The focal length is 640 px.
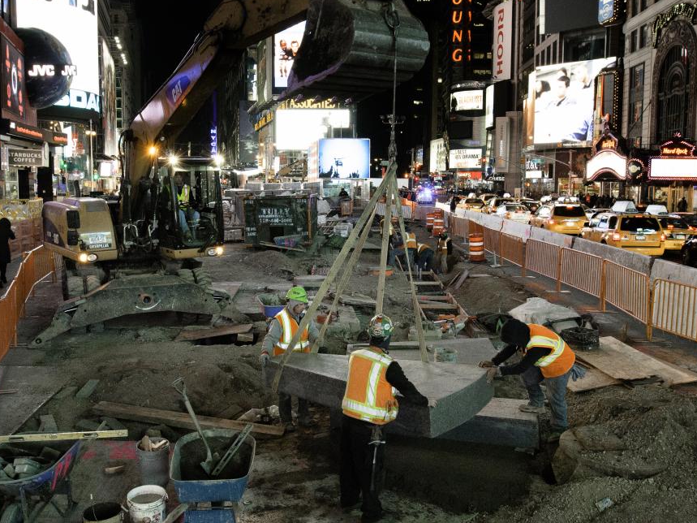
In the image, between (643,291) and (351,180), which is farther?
(351,180)

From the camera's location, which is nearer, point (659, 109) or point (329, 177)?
point (659, 109)

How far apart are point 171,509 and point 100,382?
146 inches

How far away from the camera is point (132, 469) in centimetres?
671

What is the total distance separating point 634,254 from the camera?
618 inches

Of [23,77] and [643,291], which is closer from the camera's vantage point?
[643,291]

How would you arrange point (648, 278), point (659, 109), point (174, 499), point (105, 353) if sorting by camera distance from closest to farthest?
point (174, 499), point (105, 353), point (648, 278), point (659, 109)

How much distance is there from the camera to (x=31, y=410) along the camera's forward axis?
795 centimetres

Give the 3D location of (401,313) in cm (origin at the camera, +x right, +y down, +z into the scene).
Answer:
(116, 115, 1411)

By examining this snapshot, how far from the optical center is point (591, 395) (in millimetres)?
8773

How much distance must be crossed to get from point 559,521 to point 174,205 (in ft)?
31.9

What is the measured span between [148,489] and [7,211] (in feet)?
82.1

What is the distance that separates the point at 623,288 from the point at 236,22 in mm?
9437

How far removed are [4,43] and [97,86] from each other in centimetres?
1219

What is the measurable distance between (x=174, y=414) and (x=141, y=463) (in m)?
1.84

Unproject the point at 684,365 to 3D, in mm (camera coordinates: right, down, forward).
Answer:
(5394, 1661, 10361)

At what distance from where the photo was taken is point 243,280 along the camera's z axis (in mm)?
18245

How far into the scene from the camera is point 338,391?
6701mm

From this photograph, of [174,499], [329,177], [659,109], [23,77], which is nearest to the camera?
[174,499]

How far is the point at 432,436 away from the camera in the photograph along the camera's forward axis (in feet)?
19.7

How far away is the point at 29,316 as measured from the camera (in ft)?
45.4

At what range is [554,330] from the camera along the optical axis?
11301 mm

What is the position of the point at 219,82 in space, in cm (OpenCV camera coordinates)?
(-230, -319, 1139)
